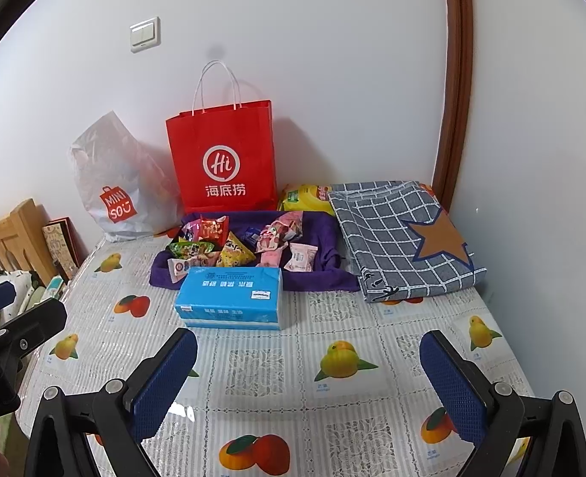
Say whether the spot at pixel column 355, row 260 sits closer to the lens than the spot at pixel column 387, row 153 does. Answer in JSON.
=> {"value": true}
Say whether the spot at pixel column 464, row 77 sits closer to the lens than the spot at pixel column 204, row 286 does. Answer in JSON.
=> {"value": false}
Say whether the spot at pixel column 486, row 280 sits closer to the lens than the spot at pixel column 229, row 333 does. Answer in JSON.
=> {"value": false}
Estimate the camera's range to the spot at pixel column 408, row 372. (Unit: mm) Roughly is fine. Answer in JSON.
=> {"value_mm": 297}
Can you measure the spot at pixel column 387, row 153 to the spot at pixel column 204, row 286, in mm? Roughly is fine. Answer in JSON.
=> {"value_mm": 565}
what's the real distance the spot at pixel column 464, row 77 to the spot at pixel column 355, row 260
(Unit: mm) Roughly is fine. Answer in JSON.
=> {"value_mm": 562}
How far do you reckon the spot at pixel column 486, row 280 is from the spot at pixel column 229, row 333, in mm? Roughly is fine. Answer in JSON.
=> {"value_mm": 587}
